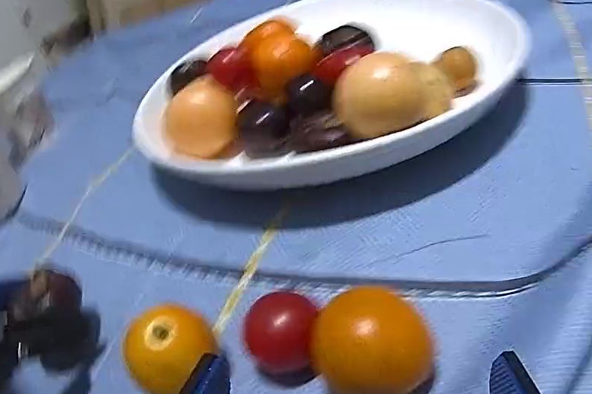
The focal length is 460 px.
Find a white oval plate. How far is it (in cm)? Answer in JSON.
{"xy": [433, 16], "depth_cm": 32.9}
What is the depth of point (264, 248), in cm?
21.4
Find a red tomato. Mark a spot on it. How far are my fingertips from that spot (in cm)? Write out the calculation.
Where the fingertips would meet: at (365, 368), depth ~ 12.9 cm
Red tomato: at (281, 331), depth ~ 15.3 cm
Forward = object depth - fingertip depth = 15.3 - 12.9 = 2.4 cm
Right of the fingertips ~ -2.8 cm
Down from the fingertips ~ -0.6 cm
Straight-line distance = sqrt(forward**2 + right**2 + down**2) = sqrt(2.4**2 + (-2.8)**2 + (-0.6)**2) = 3.7 cm
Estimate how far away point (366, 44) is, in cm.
29.6
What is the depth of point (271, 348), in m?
0.15
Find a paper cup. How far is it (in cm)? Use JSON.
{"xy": [12, 98], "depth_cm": 31.7}
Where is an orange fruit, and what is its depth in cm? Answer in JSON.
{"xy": [371, 344], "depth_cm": 13.3}
